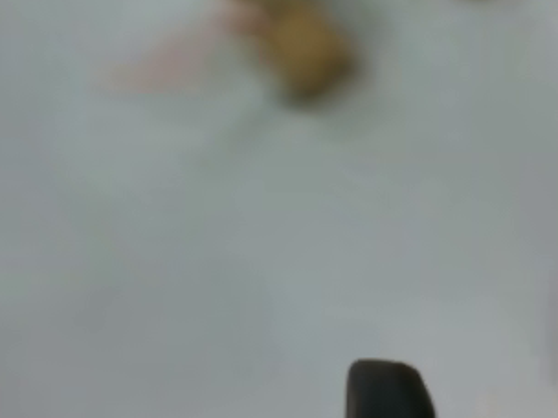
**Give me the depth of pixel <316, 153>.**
Roughly 16.8 inches

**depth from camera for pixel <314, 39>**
Roughly 16.8 inches

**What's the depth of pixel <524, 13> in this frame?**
Roughly 16.3 inches

